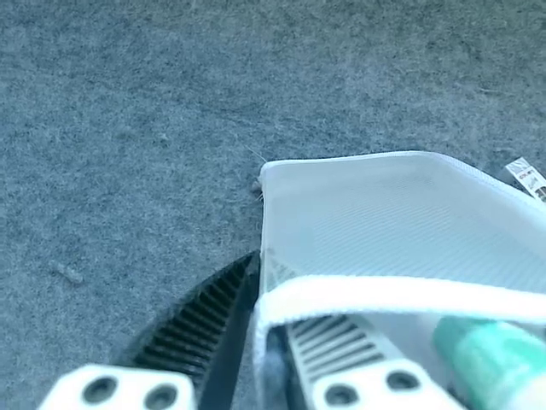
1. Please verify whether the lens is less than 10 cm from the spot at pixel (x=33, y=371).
No.
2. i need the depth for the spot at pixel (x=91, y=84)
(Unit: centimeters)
29 cm or so.
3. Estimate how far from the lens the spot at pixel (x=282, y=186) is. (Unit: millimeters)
Maybe 272 mm.
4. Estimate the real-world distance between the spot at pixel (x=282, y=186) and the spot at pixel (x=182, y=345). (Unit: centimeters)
Somewhere around 19 cm.
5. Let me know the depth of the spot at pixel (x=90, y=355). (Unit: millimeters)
Around 272 mm.
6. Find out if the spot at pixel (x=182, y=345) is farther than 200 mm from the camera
No.
